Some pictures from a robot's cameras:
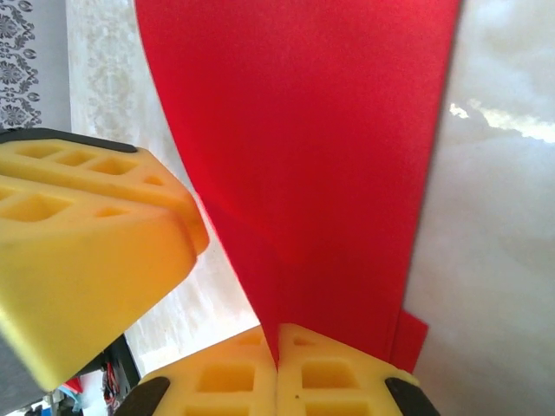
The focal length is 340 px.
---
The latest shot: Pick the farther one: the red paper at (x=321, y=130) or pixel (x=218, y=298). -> Pixel (x=218, y=298)
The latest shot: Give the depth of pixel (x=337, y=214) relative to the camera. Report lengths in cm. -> 9.1 centimetres
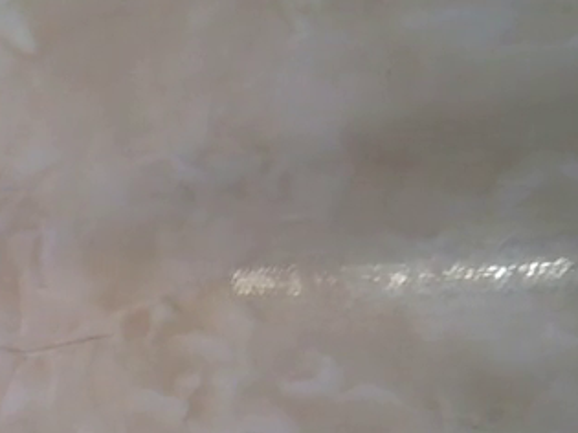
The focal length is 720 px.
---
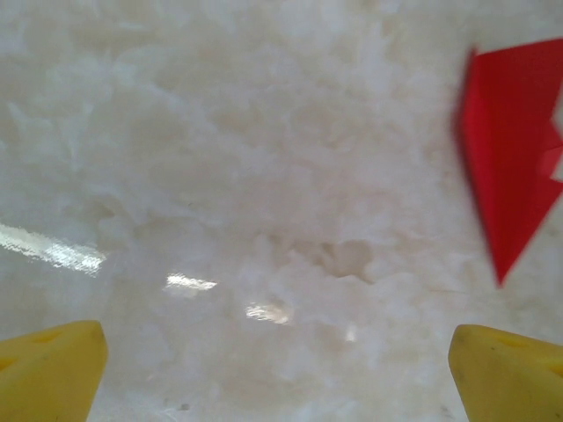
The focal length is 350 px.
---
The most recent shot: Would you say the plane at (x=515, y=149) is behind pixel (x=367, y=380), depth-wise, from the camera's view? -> Yes
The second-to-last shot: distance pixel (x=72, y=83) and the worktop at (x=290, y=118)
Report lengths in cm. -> 6.3 centimetres
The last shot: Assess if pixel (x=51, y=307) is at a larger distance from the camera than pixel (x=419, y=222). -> No
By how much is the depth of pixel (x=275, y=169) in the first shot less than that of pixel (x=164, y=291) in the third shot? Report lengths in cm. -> 7.8 centimetres
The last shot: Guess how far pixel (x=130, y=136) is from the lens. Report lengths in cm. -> 18.7 centimetres
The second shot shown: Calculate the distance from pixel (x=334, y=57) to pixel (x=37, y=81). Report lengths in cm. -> 8.4 centimetres
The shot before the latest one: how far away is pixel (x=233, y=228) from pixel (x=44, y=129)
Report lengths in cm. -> 6.3 centimetres
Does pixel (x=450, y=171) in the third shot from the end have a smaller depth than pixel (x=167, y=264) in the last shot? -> Yes
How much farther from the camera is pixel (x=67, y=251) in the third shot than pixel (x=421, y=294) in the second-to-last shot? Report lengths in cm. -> 2.8 centimetres
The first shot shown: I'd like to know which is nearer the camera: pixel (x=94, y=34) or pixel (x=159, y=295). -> Pixel (x=159, y=295)
